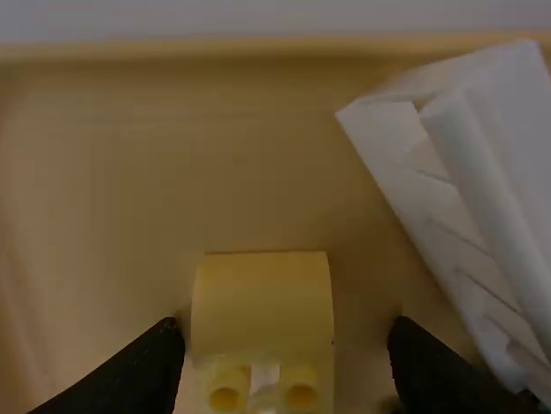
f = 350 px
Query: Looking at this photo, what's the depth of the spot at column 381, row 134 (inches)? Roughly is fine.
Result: 3 inches
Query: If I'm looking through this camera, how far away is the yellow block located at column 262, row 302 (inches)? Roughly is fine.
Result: 3 inches
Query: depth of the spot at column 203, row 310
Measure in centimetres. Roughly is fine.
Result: 8 centimetres
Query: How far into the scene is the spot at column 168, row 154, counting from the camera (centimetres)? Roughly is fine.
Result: 8 centimetres
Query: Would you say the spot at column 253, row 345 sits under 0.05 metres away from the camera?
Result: no
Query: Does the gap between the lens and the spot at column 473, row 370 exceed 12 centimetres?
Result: no
